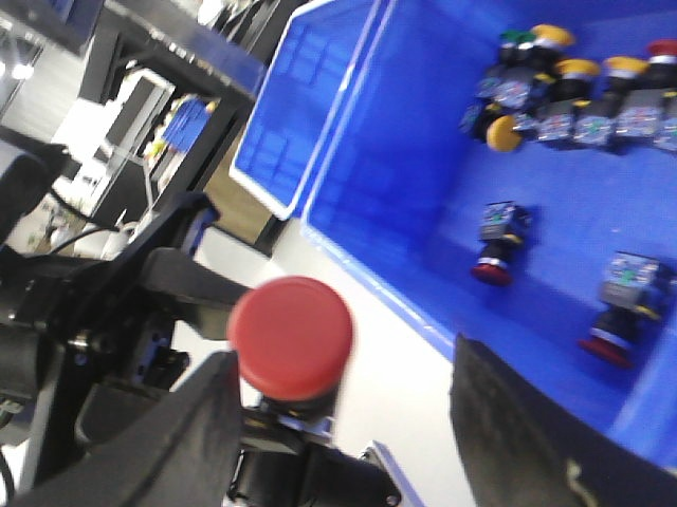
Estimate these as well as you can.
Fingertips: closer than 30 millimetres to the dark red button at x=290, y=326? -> No.
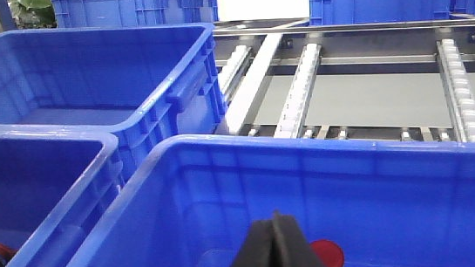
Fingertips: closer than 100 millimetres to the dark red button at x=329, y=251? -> No.
